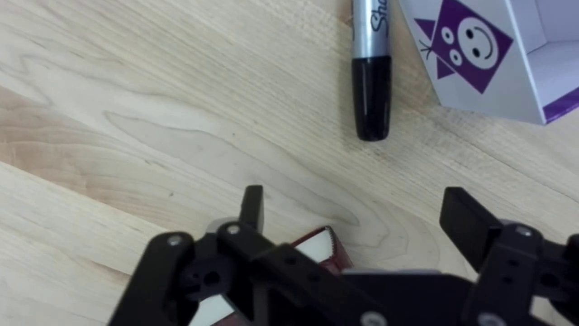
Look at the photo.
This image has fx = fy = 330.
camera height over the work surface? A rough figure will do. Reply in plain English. It's 21cm up.
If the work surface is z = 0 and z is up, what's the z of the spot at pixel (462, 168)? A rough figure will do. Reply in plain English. It's 0cm up.
